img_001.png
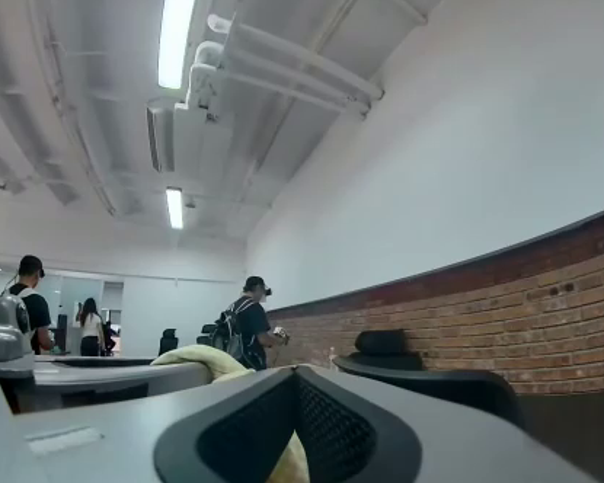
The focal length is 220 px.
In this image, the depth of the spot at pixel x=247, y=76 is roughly 1.3 meters.
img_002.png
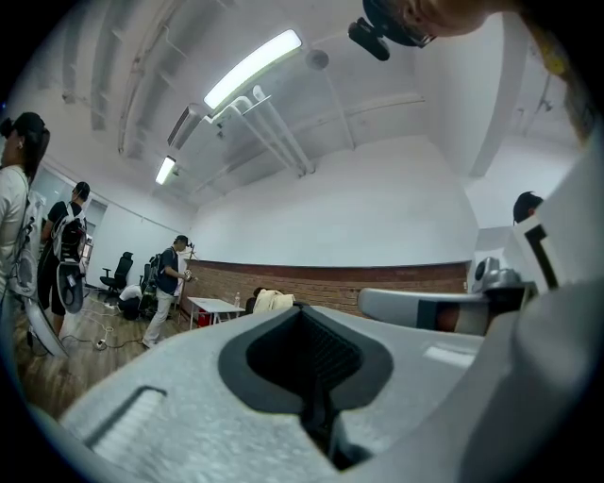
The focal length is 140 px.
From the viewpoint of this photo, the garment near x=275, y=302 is 0.6 meters away.
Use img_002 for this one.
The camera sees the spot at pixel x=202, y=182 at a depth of 2.9 meters.
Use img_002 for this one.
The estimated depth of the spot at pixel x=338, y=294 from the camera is 1.4 meters.
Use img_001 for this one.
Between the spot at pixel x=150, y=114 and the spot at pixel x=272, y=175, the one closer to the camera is the spot at pixel x=150, y=114.
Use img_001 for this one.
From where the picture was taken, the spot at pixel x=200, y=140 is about 1.8 meters away.
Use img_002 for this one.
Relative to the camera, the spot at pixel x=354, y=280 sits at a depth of 1.4 meters.
